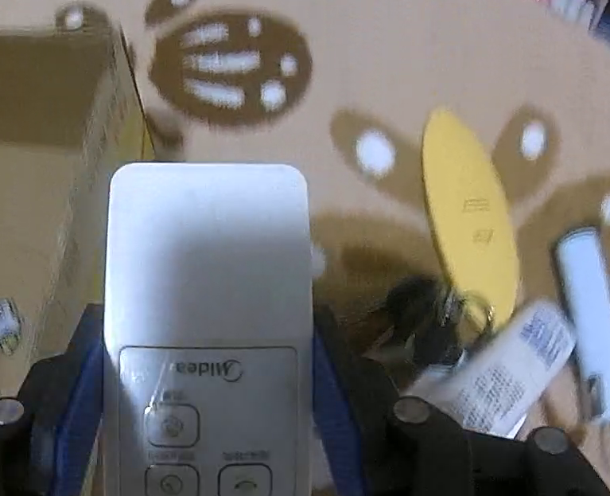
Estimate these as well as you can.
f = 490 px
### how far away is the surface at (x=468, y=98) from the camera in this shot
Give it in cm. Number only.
32.3

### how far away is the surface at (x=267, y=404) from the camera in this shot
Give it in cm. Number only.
10.7

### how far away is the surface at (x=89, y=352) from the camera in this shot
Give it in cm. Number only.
9.5

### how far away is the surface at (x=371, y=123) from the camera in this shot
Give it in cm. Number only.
30.6

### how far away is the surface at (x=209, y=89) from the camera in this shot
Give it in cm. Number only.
30.8

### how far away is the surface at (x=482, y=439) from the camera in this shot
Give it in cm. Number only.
8.5

